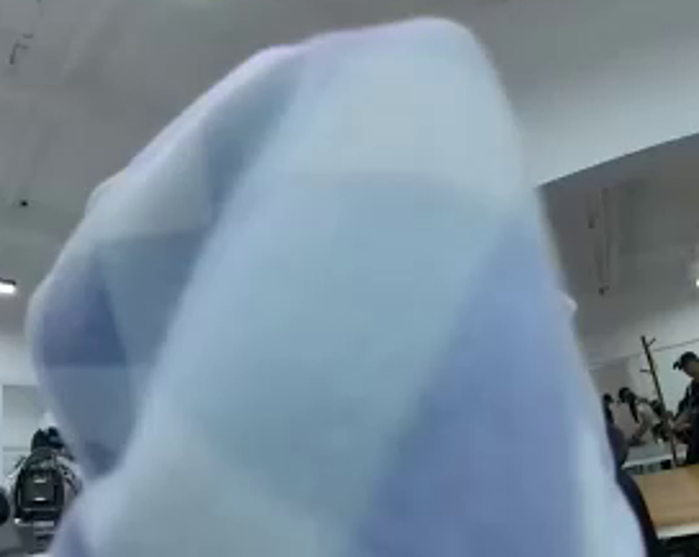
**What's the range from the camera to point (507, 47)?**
189 cm

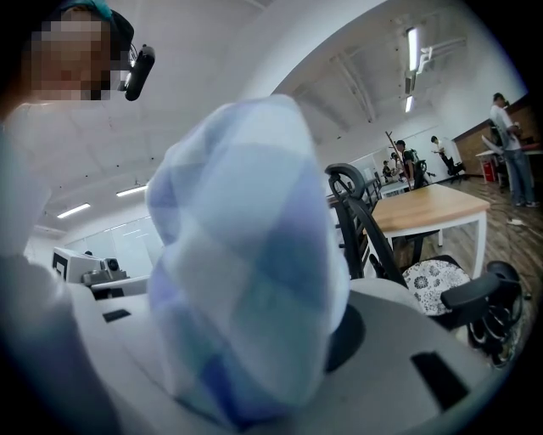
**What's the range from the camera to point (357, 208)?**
32 cm

